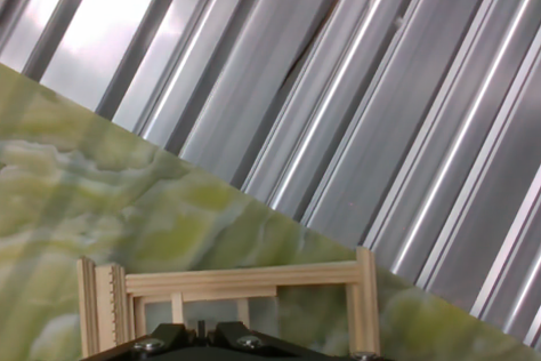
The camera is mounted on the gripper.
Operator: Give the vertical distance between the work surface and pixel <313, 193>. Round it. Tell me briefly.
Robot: Its height is 0 centimetres.
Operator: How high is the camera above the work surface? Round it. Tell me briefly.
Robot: The camera is at 27 centimetres.
